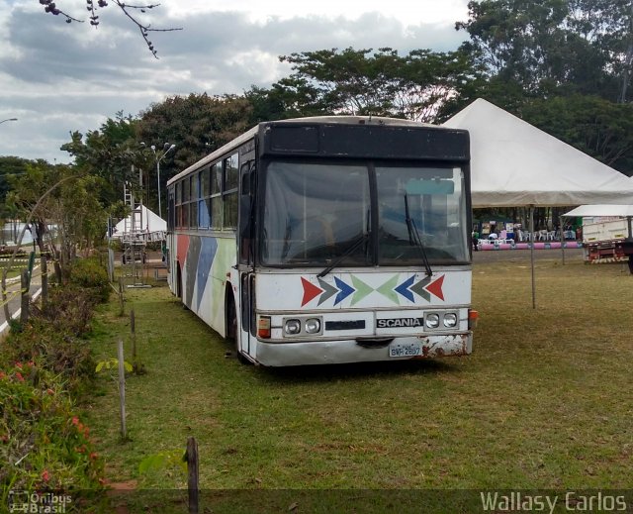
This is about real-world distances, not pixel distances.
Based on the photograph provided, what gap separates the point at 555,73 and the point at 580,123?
35.3 ft

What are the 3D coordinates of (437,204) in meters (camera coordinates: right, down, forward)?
(1.32, -0.57, 8.16)

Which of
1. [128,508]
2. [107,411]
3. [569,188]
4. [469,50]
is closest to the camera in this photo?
[128,508]

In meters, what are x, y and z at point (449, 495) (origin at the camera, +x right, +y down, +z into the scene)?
(0.87, 1.55, 4.89)

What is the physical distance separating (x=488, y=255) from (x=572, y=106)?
53.8 ft

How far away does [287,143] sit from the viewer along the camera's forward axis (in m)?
7.78

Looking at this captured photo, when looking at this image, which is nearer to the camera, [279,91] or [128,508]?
[128,508]

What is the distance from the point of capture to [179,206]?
15461 mm

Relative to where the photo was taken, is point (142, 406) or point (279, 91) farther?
point (279, 91)

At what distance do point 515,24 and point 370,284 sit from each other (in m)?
52.5

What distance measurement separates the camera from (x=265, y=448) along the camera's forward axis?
593 cm

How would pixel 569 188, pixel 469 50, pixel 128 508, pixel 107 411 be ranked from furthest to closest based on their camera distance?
pixel 469 50, pixel 569 188, pixel 107 411, pixel 128 508

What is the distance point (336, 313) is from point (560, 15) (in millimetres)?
56253

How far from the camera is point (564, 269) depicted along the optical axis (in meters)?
26.6

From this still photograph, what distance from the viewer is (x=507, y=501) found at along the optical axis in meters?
4.78

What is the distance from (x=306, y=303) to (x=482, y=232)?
173ft

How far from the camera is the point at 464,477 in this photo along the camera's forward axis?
5191 mm

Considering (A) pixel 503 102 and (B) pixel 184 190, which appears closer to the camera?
(B) pixel 184 190

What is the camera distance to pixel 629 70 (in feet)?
195

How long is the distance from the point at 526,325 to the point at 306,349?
577cm

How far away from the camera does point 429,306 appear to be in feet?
26.7

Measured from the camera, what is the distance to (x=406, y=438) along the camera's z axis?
6.12 meters

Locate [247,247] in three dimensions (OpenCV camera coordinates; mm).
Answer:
(-744, -107, 8117)
